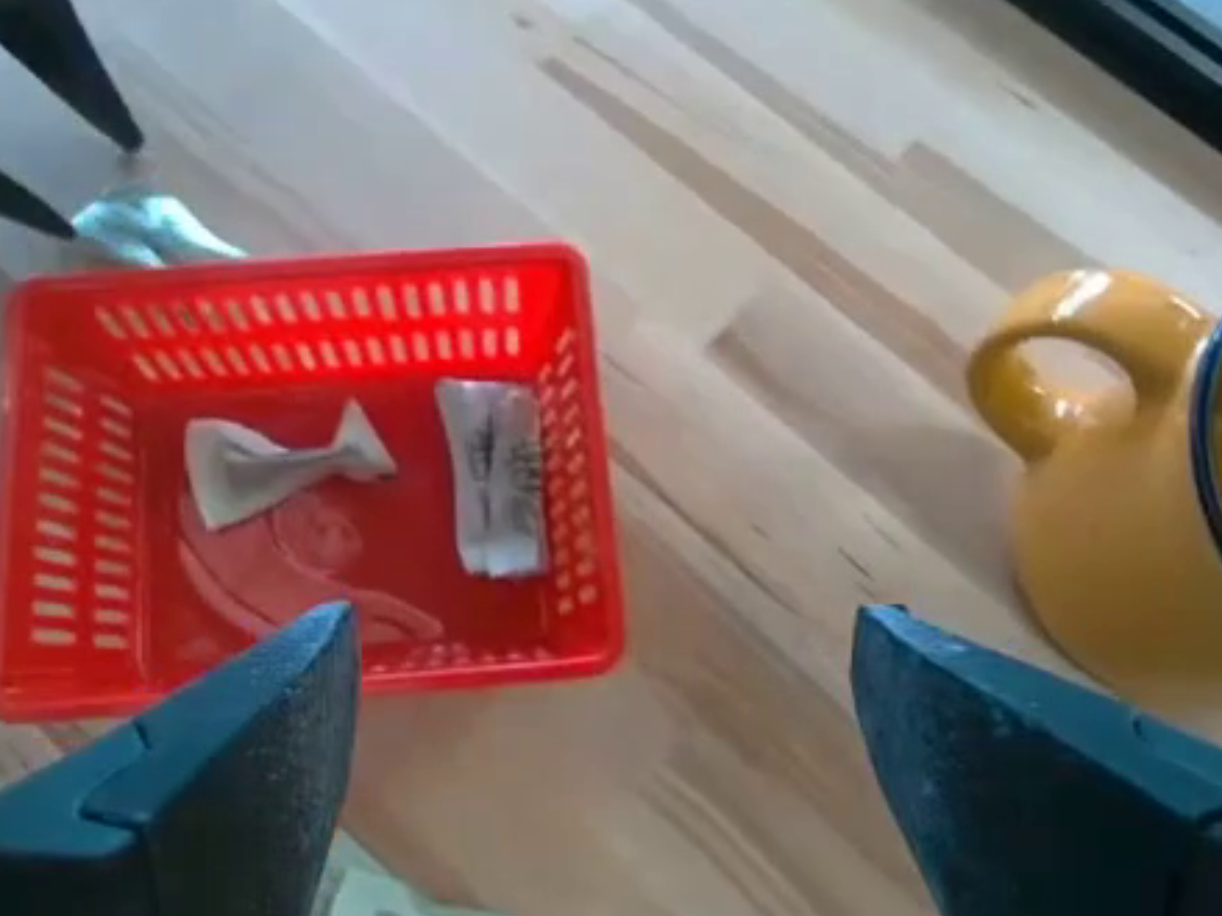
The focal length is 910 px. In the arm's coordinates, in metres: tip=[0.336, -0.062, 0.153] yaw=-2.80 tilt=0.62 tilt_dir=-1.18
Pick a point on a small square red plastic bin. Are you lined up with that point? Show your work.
Small square red plastic bin: pixel (137, 594)
Going straight down, the gripper lands at: (597, 679)
Offset right in the image ≈ -0.135 m
Offset up in the image ≈ 0.027 m
Image right, in the arm's axes = (cos(yaw), sin(yaw)) = (cos(-2.80), sin(-2.80)) = (-0.942, -0.335)
Image up, in the arm's axes = (-sin(yaw), cos(yaw)) = (0.335, -0.942)
Move = offset right × image right + offset up × image up = -0.135 × (-0.942, -0.335) + 0.027 × (0.335, -0.942) = (0.136, 0.020) m
New position = tip + move = (0.336, -0.062) + (0.136, 0.020) = (0.472, -0.042) m
Length of the move = √(0.136² + 0.020²) = 0.137 m
Lined up (within 0.02 m)? 0.137 ≥ 0.02, so no
